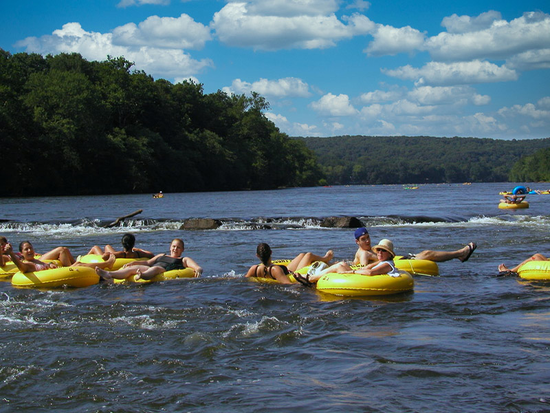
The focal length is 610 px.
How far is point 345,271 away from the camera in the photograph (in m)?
9.59

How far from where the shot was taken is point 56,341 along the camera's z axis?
22.9 ft

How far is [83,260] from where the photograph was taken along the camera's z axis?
11812mm

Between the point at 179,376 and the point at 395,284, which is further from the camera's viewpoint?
the point at 395,284

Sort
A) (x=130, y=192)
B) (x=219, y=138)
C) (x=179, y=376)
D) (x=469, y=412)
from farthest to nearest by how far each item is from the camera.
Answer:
1. (x=219, y=138)
2. (x=130, y=192)
3. (x=179, y=376)
4. (x=469, y=412)

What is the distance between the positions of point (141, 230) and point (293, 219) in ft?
20.4

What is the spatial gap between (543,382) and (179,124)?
2861 inches

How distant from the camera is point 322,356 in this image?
6219mm

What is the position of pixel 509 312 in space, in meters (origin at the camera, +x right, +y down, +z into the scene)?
(3.08, 1.39, 8.02)

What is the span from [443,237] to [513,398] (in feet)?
47.0

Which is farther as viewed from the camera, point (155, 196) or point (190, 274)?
point (155, 196)

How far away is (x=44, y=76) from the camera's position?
59.3m

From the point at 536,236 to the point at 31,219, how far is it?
1997 cm

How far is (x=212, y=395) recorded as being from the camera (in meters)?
5.21

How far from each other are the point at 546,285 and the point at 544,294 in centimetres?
74

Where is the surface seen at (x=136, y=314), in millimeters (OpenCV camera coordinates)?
(-1874, 1465, 8250)

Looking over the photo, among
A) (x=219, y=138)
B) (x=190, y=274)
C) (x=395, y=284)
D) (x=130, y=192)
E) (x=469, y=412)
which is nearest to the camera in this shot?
(x=469, y=412)

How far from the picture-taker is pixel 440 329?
23.5ft

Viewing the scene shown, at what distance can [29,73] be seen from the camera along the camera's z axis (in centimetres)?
6600

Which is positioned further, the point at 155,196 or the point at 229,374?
the point at 155,196

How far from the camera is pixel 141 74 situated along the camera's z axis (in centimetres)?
7031

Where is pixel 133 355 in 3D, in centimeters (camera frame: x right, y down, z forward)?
(-149, 156, 640)

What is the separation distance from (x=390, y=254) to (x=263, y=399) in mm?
4852
